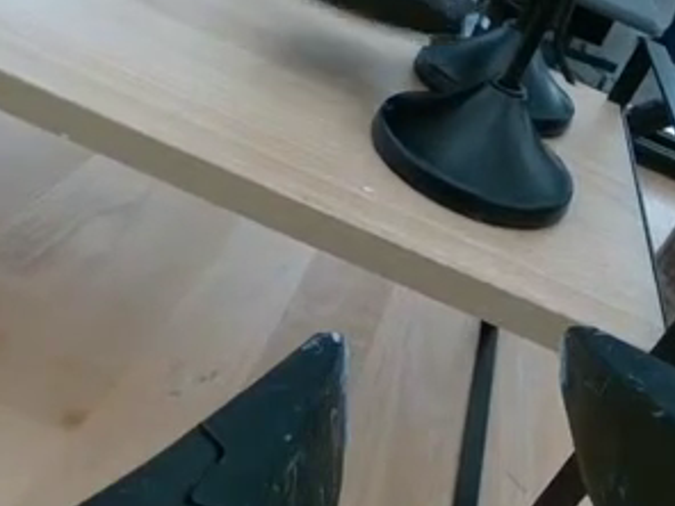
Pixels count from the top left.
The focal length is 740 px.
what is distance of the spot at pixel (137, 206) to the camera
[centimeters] Its depth is about 40.8 cm.
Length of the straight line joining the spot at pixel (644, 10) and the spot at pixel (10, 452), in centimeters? approx 103.0 cm
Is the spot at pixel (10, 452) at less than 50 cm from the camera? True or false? true
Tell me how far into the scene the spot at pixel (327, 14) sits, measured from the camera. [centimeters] Estimated at 30.8 cm.
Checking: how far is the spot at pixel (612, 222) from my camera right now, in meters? Its depth is about 0.237 m.
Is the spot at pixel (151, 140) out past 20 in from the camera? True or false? false
